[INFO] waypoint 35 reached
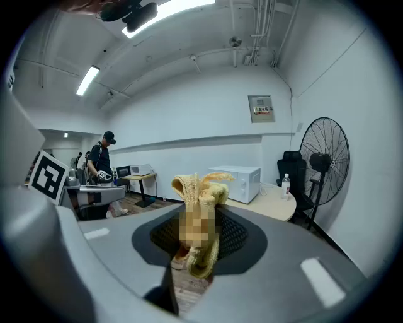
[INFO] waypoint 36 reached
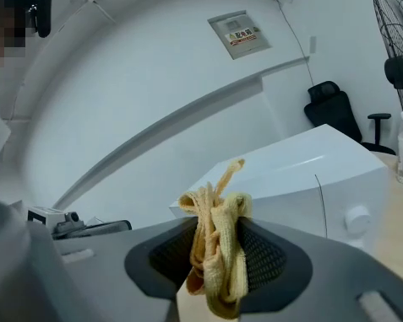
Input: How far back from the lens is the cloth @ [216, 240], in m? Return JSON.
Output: {"estimate_m": 0.09}
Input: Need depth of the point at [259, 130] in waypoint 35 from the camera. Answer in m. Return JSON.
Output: {"estimate_m": 1.53}
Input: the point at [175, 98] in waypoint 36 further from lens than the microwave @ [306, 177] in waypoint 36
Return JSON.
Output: {"estimate": true}
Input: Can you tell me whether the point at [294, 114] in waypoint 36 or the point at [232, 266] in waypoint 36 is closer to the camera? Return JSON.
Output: {"estimate": "point at [232, 266] in waypoint 36"}
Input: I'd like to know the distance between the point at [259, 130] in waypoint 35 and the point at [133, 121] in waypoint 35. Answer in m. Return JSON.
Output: {"estimate_m": 3.31}
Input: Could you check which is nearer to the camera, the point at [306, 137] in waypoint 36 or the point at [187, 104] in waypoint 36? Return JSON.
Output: {"estimate": "point at [306, 137] in waypoint 36"}
